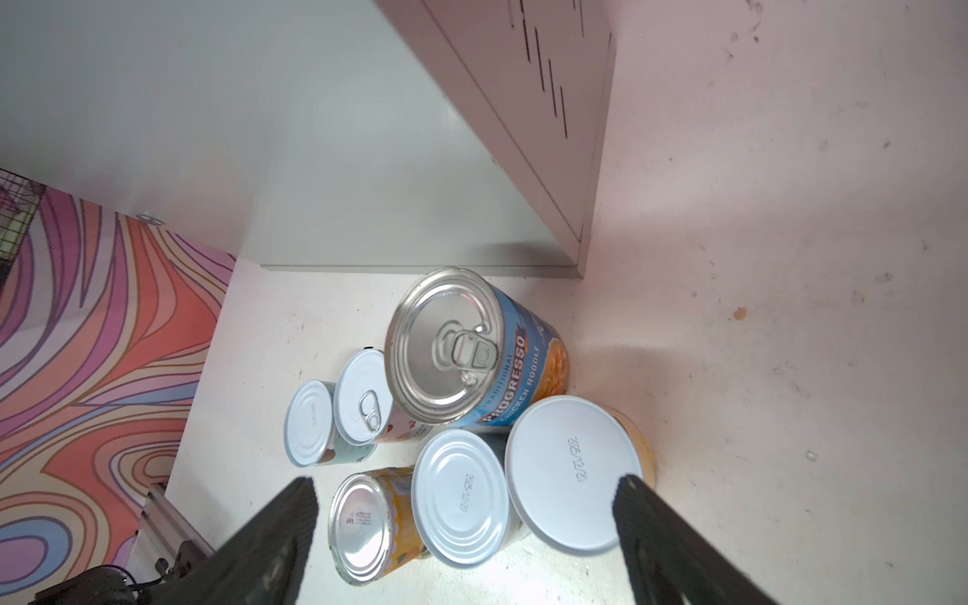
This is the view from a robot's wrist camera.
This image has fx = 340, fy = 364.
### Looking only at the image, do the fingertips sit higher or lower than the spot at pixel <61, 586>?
higher

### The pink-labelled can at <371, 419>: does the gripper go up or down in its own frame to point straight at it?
down

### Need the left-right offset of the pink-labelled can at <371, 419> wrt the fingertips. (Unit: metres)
0.074 m to the left

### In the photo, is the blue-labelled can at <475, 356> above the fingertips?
yes

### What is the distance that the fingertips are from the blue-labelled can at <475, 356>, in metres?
0.092 m

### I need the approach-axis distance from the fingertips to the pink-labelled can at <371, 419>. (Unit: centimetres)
15.0 cm

